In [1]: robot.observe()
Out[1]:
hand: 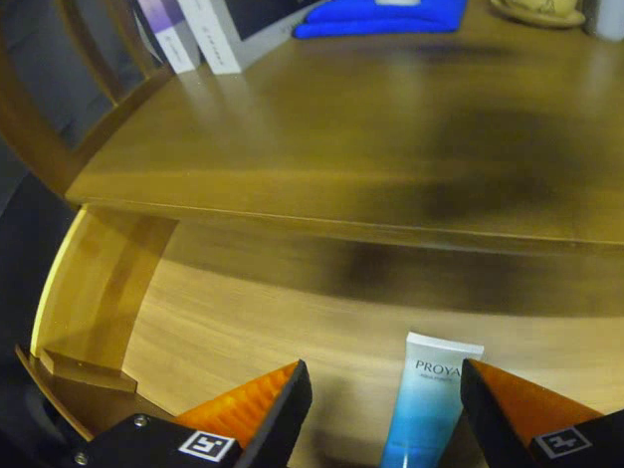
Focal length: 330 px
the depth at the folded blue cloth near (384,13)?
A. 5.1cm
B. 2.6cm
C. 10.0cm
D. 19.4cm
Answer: D. 19.4cm
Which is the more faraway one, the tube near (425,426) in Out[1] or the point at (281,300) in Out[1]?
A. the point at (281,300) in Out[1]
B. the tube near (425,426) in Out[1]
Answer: A. the point at (281,300) in Out[1]
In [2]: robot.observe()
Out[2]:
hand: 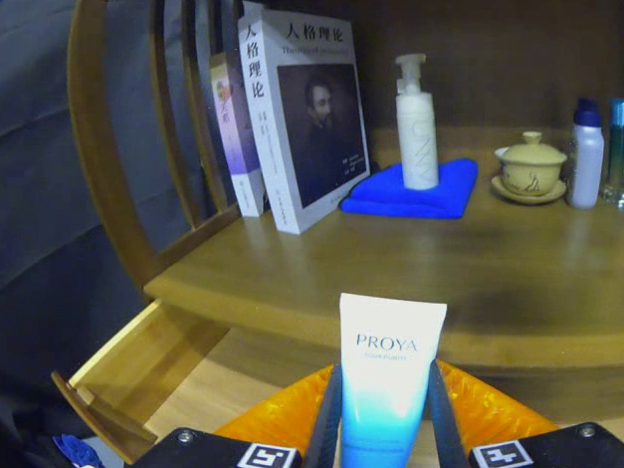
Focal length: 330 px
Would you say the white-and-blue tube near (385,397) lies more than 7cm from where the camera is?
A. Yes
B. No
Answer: A. Yes
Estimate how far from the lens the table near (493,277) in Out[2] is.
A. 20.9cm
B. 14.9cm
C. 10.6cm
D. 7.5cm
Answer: A. 20.9cm
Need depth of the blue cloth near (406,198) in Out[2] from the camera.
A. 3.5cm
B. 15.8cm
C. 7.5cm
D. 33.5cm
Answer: D. 33.5cm
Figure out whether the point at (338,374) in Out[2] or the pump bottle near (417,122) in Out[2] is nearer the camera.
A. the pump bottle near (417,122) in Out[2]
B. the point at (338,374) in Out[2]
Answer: B. the point at (338,374) in Out[2]
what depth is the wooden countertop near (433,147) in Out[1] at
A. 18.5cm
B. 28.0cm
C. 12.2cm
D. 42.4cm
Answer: C. 12.2cm
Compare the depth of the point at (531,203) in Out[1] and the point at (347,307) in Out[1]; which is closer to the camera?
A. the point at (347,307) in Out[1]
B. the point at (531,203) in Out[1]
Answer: B. the point at (531,203) in Out[1]
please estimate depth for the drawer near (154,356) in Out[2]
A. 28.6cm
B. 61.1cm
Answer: A. 28.6cm
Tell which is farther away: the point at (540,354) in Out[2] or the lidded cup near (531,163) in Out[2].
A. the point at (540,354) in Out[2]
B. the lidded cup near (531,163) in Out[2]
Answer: B. the lidded cup near (531,163) in Out[2]
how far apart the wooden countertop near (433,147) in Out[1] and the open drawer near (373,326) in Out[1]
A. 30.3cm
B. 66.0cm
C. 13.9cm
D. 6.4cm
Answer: C. 13.9cm
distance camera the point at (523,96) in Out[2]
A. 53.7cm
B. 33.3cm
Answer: B. 33.3cm
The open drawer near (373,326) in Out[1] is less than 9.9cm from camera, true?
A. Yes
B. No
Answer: B. No
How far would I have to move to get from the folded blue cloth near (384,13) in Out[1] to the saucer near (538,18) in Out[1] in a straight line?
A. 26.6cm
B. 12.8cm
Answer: B. 12.8cm
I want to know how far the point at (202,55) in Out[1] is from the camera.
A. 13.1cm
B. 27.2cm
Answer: B. 27.2cm
